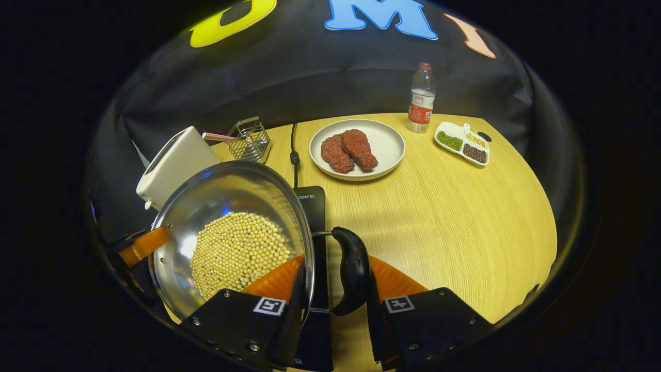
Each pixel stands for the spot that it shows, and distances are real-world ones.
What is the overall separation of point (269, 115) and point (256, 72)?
0.591ft

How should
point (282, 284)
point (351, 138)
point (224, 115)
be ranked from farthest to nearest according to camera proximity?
1. point (224, 115)
2. point (351, 138)
3. point (282, 284)

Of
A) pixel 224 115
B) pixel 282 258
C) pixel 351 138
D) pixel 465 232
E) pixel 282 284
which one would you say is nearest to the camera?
pixel 282 284

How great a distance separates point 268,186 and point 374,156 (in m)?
0.228

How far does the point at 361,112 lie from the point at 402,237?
0.448m

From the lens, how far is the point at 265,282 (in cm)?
8.8

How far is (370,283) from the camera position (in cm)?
9.3

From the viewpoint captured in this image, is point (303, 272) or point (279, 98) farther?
point (279, 98)

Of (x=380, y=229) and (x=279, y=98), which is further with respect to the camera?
(x=279, y=98)

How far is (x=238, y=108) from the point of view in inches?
16.11

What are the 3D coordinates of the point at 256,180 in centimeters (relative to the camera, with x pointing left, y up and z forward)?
(9.4, 1.3, 19.3)

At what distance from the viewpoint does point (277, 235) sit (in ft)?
0.636

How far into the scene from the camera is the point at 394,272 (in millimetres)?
99

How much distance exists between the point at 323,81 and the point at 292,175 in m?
0.333

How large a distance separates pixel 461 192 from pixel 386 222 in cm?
18.1

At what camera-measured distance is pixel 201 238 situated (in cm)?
19.5

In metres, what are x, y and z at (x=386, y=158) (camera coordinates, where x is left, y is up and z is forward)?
(-0.120, 0.077, 0.340)

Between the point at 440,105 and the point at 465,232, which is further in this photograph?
the point at 440,105

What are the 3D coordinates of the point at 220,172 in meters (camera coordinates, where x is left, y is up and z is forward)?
(0.157, 0.028, 0.196)

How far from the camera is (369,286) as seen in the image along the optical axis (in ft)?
0.300

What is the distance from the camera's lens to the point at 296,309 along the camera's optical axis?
0.067 meters

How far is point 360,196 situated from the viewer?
301 mm

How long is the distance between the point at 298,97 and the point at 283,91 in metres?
0.052
